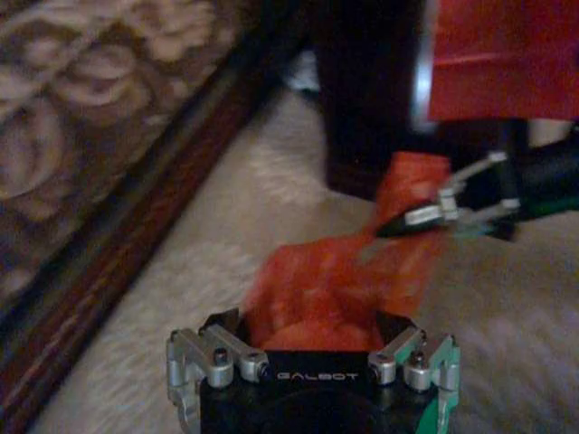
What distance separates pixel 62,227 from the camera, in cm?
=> That's 50.8 centimeters.
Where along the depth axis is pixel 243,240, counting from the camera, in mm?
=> Its depth is about 801 millimeters.
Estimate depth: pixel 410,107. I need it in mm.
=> That's 567 millimeters.
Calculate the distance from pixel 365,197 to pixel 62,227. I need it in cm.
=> I'd say 64.3 centimeters.
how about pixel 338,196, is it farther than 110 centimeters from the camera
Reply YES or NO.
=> NO.
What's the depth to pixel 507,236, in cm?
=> I'd estimate 62.2 centimeters.
